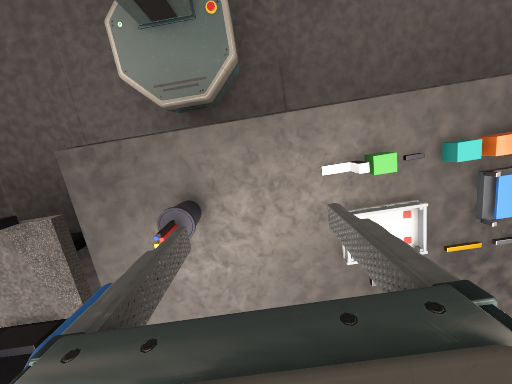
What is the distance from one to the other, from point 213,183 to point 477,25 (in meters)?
1.662

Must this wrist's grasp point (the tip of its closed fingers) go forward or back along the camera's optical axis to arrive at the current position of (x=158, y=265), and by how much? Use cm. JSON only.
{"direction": "back", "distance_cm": 6.0}

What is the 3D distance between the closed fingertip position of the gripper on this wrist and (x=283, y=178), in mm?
435

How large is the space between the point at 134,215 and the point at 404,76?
1506 mm

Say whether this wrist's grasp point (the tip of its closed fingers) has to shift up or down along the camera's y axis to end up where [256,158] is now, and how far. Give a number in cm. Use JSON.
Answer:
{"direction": "up", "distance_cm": 12.5}

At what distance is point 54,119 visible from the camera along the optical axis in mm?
1306

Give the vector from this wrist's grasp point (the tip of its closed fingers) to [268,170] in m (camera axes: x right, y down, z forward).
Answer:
(0.033, -0.092, 0.418)

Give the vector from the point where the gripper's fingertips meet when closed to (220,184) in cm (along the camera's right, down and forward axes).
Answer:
(-10.2, -5.4, 42.7)

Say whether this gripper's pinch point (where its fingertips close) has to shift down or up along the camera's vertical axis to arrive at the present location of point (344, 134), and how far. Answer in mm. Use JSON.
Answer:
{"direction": "up", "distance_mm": 187}

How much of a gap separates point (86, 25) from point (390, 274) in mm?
1738

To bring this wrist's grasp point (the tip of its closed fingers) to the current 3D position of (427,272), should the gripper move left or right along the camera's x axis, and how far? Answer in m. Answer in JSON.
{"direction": "right", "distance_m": 0.069}

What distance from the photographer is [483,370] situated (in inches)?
1.78

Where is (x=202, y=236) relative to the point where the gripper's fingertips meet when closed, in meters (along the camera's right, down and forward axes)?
(-0.161, 0.100, 0.461)

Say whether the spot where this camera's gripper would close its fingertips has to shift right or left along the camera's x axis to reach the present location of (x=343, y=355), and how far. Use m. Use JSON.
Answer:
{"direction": "right", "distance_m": 0.019}

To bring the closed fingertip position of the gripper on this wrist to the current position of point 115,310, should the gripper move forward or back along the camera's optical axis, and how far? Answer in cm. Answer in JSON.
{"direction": "back", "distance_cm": 10.3}

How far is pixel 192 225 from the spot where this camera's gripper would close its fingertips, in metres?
0.376

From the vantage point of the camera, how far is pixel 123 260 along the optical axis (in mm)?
685

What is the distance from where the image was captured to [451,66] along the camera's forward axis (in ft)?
4.062

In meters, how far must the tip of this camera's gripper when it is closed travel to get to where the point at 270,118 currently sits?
0.452

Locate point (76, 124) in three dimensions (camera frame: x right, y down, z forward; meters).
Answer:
(-1.053, -0.396, 1.312)
